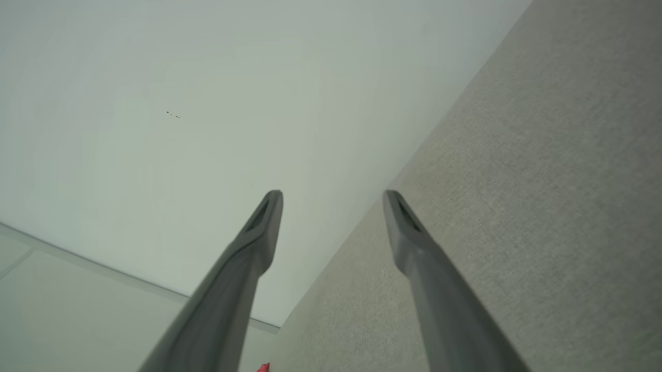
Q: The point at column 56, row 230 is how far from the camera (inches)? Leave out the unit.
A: 34.6
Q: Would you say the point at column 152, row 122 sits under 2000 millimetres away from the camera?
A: yes
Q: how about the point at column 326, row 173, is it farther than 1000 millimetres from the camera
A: no
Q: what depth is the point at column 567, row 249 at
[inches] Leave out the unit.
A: 6.1
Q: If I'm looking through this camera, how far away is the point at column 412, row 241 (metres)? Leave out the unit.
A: 0.079
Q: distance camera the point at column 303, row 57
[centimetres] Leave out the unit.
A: 54.8
